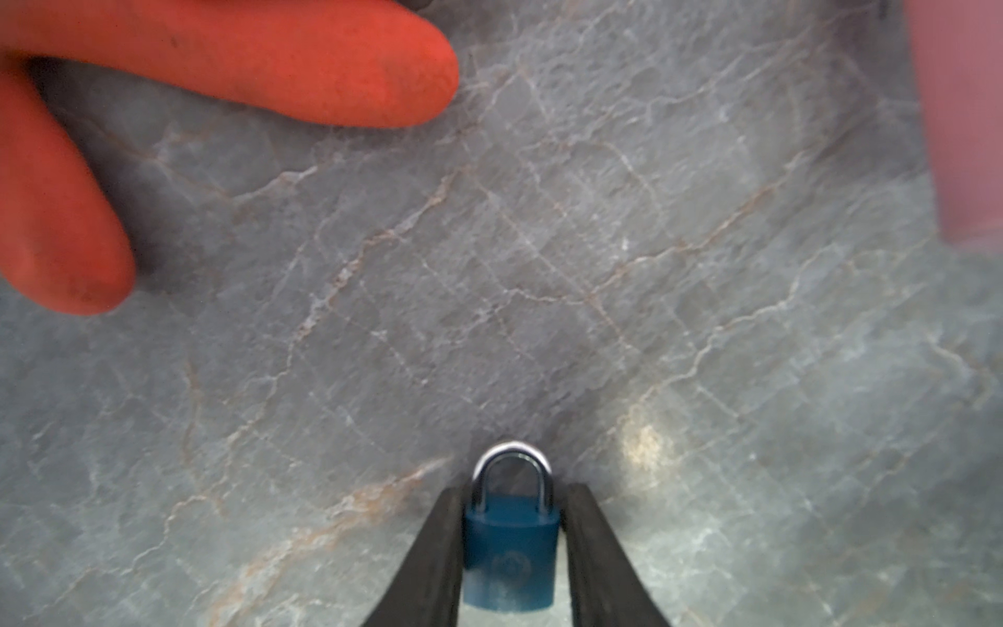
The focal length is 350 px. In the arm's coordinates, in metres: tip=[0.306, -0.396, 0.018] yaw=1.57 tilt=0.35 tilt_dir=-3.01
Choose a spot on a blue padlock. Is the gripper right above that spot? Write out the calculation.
Blue padlock: at (510, 553)
Spot straight below the gripper: (505, 512)
Gap right in the image ≈ 0.002 m
Gap up in the image ≈ -0.004 m
Image right, in the arm's axes = (cos(yaw), sin(yaw)) = (cos(1.57), sin(1.57)) = (0.001, 1.000)
Image up, in the arm's axes = (-sin(yaw), cos(yaw)) = (-1.000, 0.001)
Move = gap right × image right + gap up × image up = 0.002 × (0.001, 1.000) + (-0.004) × (-1.000, 0.001) = (0.004, 0.002) m
New position = tip + move = (0.306, -0.396) + (0.004, 0.002) = (0.310, -0.394) m
Distance to move = √(0.004² + 0.002²) = 0.004 m
Lined up (within 0.02 m)? 0.004 < 0.02, so yes
